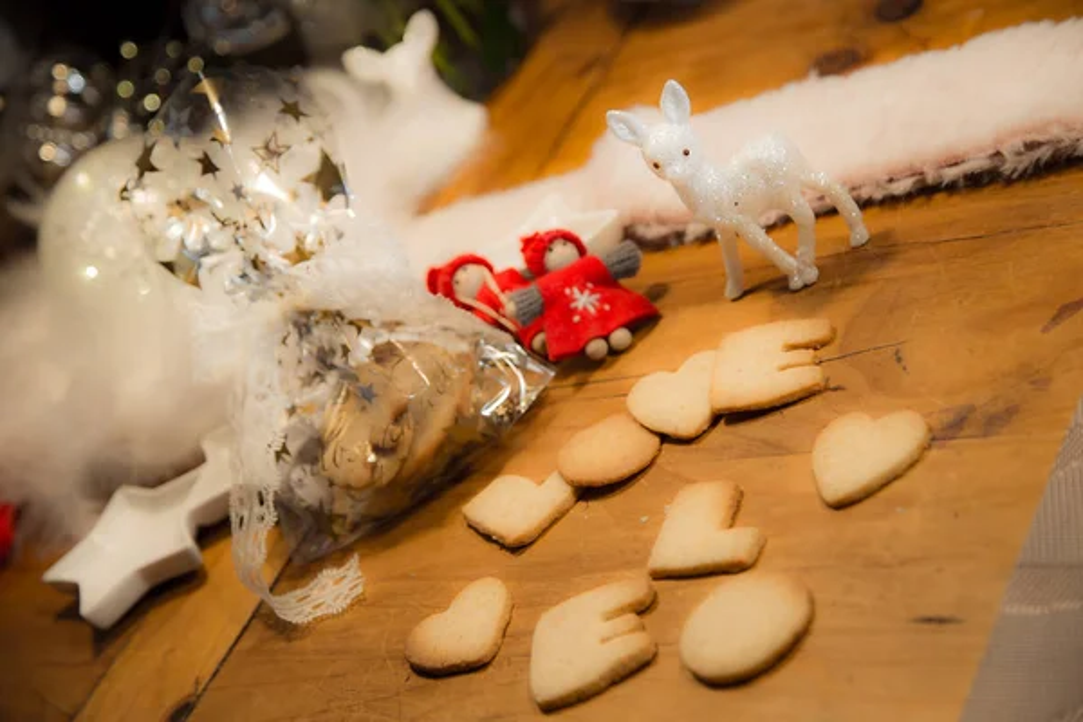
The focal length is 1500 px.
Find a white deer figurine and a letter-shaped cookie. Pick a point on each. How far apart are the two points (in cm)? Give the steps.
White deer figurine: at (739, 188), depth ≈ 51.7 cm
Letter-shaped cookie: at (591, 643), depth ≈ 44.3 cm
Difference across the image ≈ 15.3 cm
Depth difference = 51.7 - 44.3 = 7.4 cm
Total distance = √(difference across the image² + depth difference²) = √(15.3² + 7.4²) = 17.0 cm
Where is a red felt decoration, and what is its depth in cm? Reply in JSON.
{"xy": [585, 307], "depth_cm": 56.2}
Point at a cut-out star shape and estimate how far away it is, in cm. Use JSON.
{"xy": [145, 536], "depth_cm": 59.0}
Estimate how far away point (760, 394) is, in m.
0.487
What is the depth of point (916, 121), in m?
0.565
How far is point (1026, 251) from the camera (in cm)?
49.3
